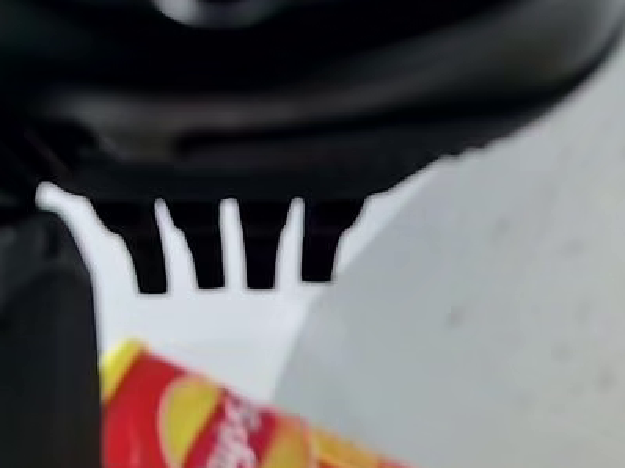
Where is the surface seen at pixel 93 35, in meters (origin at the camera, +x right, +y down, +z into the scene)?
(-0.022, -0.019, 0.047)

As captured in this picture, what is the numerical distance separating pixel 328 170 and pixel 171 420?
95 mm

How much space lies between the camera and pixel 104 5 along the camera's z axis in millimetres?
47

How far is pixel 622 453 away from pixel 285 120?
0.816 ft

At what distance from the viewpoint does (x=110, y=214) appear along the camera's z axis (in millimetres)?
102

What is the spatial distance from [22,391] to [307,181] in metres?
0.051

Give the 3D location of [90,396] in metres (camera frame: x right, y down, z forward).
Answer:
(-0.036, 0.026, 0.070)

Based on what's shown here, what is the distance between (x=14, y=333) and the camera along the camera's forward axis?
5.5cm

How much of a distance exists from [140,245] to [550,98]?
0.307ft

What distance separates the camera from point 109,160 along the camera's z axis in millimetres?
63

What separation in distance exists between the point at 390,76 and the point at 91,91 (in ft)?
0.105

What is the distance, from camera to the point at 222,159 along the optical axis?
6.5 cm

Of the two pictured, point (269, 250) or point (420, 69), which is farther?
point (269, 250)

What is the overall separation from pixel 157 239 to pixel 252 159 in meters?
0.066

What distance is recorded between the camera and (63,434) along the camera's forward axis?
0.209 ft

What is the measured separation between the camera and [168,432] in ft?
0.412

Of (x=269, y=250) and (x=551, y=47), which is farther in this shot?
(x=269, y=250)

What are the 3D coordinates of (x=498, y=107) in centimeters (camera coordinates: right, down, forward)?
(2.1, -1.4, 6.2)

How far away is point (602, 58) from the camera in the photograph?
0.269 feet

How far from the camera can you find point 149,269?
0.131 meters
